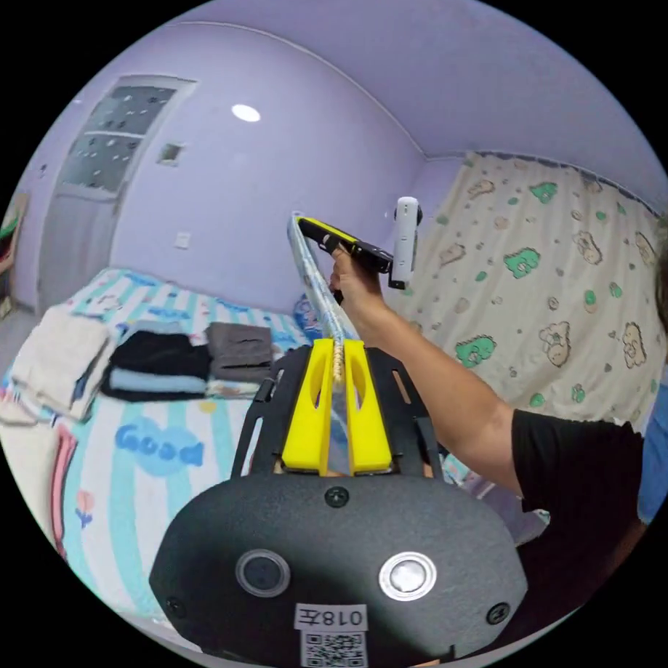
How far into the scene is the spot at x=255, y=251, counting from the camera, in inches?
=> Approximately 70.8 in
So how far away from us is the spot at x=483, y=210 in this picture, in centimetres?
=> Approximately 146.8 cm
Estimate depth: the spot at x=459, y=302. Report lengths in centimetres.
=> Approximately 159.6 cm
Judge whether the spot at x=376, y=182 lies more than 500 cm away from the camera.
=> Nope
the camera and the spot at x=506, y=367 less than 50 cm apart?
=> Nope
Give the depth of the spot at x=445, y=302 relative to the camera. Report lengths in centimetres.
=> Approximately 169.1 cm
